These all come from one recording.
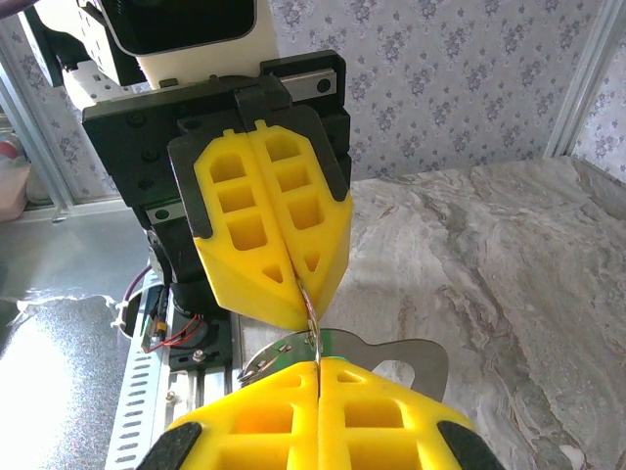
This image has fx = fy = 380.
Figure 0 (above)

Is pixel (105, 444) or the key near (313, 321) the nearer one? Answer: The key near (313, 321), it seems.
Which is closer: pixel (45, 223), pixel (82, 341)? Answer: Should be pixel (82, 341).
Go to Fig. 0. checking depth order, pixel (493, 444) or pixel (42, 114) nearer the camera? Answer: Pixel (493, 444), I think.
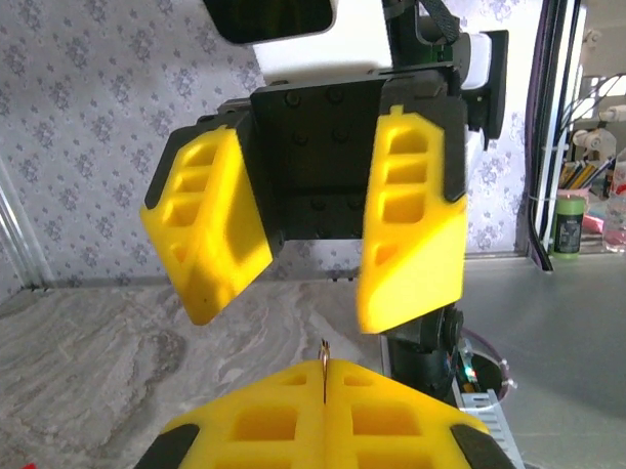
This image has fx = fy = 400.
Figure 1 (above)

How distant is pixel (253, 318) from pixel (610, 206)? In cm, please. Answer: My estimate is 66.9 centimetres.
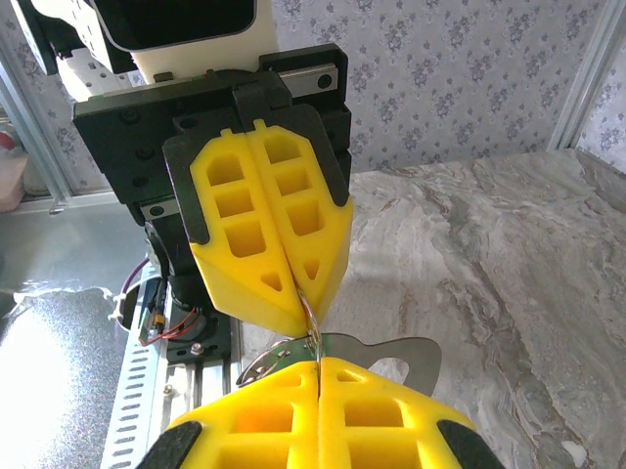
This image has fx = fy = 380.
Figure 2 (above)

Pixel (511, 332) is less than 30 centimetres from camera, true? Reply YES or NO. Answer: NO
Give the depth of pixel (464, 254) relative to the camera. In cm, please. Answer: Roughly 54.6 centimetres from the viewpoint.
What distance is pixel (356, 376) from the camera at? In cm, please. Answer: The camera is 8.1 centimetres from pixel (356, 376).
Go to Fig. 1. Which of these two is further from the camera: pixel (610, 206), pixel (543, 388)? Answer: The farther one is pixel (610, 206).
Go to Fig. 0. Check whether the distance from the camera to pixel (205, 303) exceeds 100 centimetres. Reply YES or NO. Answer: NO
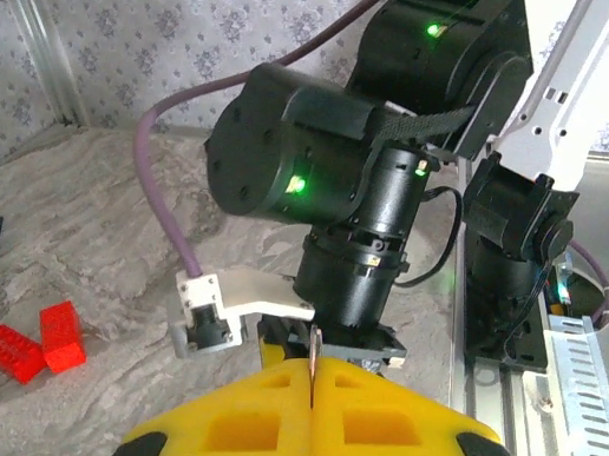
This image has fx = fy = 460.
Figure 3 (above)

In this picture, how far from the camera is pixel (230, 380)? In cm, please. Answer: I'd say 41.8 centimetres.
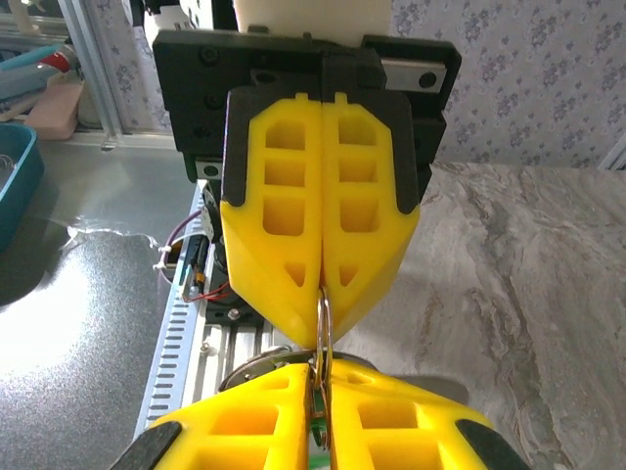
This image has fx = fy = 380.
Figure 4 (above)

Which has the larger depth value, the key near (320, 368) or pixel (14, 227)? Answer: I think pixel (14, 227).
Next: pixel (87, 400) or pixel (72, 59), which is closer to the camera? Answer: Pixel (87, 400) sits closer.
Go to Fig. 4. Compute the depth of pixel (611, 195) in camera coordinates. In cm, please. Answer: I'd say 70.3 centimetres.
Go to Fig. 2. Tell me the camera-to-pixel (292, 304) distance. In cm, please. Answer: It's 10.6 centimetres away.
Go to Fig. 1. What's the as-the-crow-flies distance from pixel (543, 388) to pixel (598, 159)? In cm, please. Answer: Somewhere around 81.3 centimetres.
